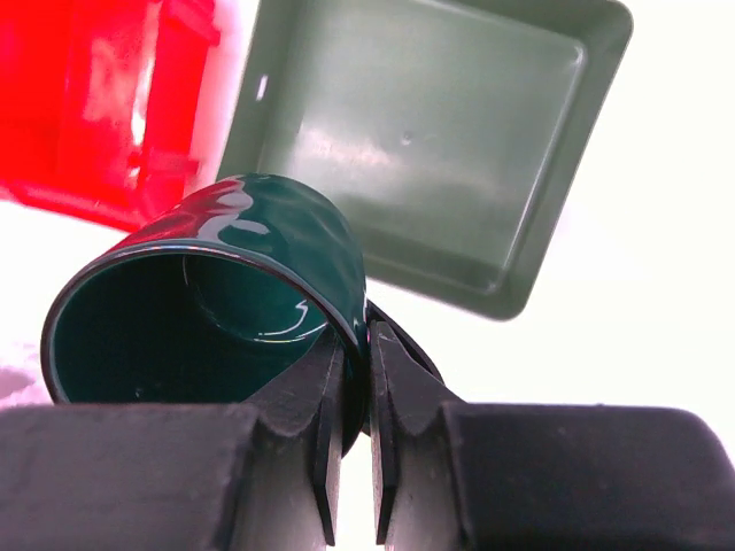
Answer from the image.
Operator: Find the depth of the point at 52,310. Use a full sentence.
Robot: From the look of it, the point at 52,310 is 0.112 m from the camera.
Operator: Where along the depth axis is the point at 186,285, counting from the camera? Use a full sentence.
Robot: From the lens, the point at 186,285 is about 0.187 m away.
Operator: So how far away from us is the point at 180,70 in this picture? Use a full sentence.
Robot: The point at 180,70 appears at a camera distance of 0.274 m.
Operator: is the point at 109,254 more distant from the lens than the point at 612,161
Robot: No.
Operator: How far from the camera would you say the point at 152,22 is? Use a full sentence.
Robot: Measured from the camera, the point at 152,22 is 0.235 m away.
Operator: Checking: how far is the point at 549,93 from my camera right now? Use a full sentence.
Robot: In this image, the depth of the point at 549,93 is roughly 0.292 m.
Operator: Say how far the point at 612,161 is from the point at 52,310. Use a full sentence.
Robot: A string stretched from the point at 612,161 to the point at 52,310 would measure 0.317 m.
